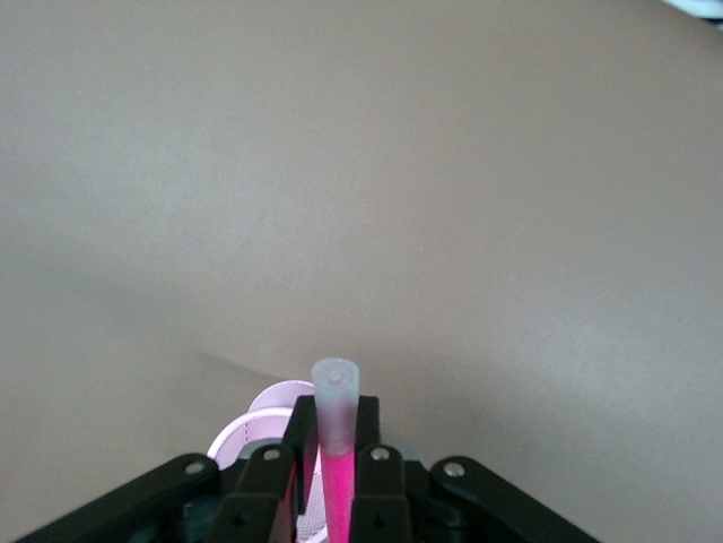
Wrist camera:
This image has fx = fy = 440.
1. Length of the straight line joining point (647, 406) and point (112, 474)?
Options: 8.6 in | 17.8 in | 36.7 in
17.8 in
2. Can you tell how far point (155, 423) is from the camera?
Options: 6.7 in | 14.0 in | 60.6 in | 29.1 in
14.0 in
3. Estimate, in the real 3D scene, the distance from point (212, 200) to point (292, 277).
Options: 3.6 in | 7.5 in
3.6 in
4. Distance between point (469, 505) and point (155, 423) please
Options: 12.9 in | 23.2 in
12.9 in
